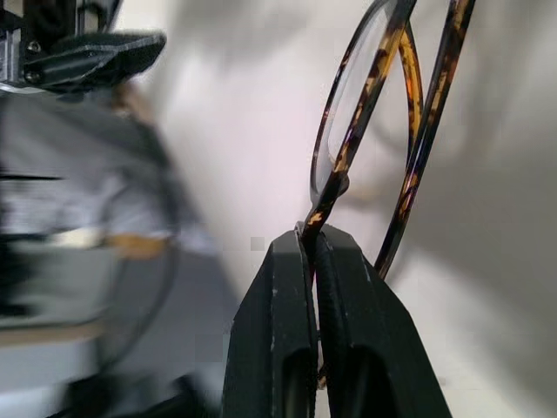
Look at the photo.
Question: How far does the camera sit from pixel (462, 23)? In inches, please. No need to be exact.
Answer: 3 in

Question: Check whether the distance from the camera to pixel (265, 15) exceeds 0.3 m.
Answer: no

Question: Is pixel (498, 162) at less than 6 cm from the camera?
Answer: no

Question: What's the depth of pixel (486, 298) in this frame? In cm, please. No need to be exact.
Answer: 10 cm

